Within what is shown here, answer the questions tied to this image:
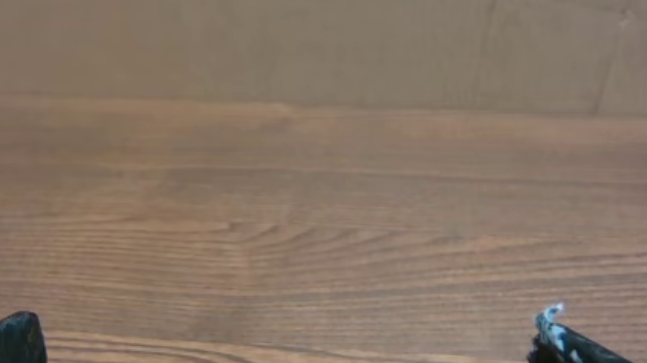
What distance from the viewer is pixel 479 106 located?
2.034 ft

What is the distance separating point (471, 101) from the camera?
0.62 m

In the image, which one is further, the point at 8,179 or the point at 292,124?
the point at 292,124

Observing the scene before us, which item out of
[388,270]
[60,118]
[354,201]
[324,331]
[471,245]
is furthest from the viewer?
[60,118]

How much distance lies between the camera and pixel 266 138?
21.16 inches

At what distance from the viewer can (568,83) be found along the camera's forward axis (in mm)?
602

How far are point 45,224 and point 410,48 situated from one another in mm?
425

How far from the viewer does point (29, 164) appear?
47.3cm

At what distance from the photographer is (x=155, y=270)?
13.98 inches

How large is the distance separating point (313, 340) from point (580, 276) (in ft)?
0.66

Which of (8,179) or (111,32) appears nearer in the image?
(8,179)

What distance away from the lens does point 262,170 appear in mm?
480

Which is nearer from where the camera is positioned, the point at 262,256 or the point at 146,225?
the point at 262,256

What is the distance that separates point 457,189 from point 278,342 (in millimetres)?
234

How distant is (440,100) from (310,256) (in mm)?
325

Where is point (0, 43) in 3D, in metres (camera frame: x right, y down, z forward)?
(-0.407, -0.174, 0.596)

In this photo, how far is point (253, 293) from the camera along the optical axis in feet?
1.11

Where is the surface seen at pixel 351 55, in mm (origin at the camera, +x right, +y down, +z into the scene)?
(33, -149, 592)

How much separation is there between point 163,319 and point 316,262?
0.376ft

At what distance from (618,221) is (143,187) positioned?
41.0 cm

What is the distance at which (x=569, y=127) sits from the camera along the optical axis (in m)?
0.58

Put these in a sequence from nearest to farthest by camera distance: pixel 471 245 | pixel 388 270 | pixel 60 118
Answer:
pixel 388 270, pixel 471 245, pixel 60 118

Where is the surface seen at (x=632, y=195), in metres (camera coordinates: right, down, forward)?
(0.278, 0.012, 0.463)
